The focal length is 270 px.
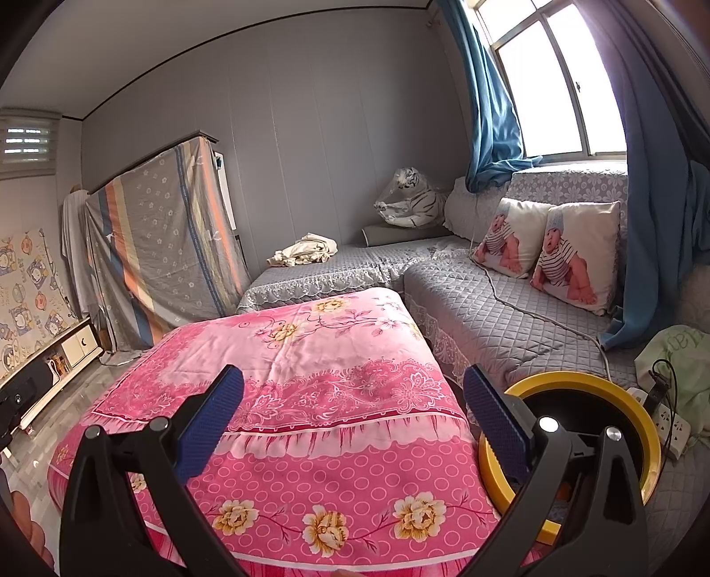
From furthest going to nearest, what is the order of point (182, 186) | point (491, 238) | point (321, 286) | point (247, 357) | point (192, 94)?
point (192, 94)
point (182, 186)
point (321, 286)
point (491, 238)
point (247, 357)

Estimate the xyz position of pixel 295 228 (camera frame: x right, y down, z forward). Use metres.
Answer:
(-0.524, -0.531, 2.339)

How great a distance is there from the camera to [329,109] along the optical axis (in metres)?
2.050

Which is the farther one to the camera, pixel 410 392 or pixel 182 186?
pixel 182 186

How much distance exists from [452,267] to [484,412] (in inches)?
49.44

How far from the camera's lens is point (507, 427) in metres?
0.067

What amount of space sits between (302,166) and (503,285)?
192.5 cm

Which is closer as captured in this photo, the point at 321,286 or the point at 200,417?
the point at 200,417

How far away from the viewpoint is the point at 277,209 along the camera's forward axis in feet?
7.475

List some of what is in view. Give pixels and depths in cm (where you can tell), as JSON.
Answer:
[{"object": "pink floral cloth", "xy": [320, 355], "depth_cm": 47.2}, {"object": "white power strip", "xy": [670, 426]}]

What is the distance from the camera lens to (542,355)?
0.526 meters

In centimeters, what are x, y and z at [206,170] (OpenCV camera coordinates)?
(-111.8, -89.1, 169.8)

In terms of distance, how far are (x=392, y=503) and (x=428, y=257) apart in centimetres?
144.8

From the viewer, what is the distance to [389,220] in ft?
6.953

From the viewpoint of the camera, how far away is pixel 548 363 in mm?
481

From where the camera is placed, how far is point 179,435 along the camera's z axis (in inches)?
2.36

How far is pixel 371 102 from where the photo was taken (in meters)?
2.053

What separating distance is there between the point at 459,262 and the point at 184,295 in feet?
6.575
